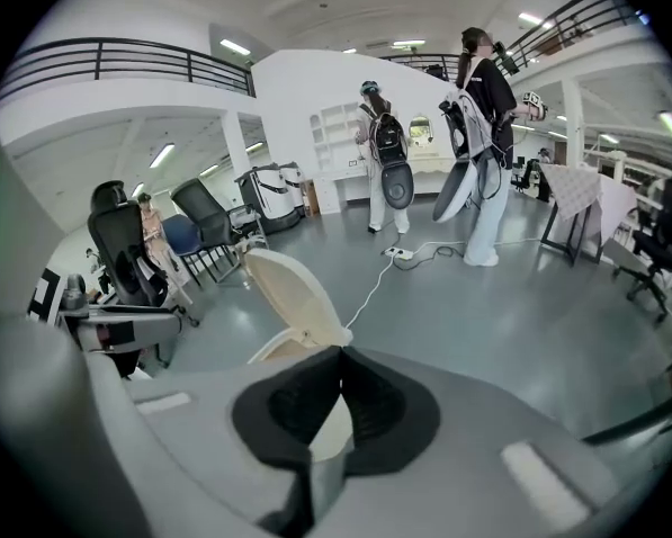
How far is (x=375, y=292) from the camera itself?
107.2 cm

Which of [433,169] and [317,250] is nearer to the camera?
[317,250]

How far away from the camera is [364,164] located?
2889 millimetres

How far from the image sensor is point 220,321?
3.668 feet

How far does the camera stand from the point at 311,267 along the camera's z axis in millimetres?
1517

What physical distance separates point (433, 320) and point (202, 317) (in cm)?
166.3

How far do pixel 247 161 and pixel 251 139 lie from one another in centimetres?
281.2

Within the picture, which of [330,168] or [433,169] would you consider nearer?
[433,169]

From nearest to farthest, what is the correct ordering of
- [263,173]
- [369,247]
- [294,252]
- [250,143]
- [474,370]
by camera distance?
[474,370] → [369,247] → [294,252] → [263,173] → [250,143]

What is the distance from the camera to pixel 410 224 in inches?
75.16

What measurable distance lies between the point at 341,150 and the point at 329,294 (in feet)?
9.62

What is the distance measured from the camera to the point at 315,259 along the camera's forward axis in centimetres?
162.8

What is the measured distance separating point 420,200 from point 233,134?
367.9cm

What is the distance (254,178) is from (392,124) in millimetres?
2067

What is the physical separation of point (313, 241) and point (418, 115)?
9.591 feet

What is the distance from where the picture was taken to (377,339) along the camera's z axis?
2.574 ft

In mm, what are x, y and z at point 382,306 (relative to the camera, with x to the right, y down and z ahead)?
(267, 221, 958)

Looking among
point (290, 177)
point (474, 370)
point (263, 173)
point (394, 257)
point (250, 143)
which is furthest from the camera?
point (250, 143)

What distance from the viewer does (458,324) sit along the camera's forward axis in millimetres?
724

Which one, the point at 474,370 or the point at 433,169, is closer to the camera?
the point at 474,370

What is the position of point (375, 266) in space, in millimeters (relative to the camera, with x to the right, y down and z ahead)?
(312, -21, 1323)

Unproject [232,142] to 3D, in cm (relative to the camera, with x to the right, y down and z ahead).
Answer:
(-191.5, -228.3, 237.2)

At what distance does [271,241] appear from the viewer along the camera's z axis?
240.4 centimetres
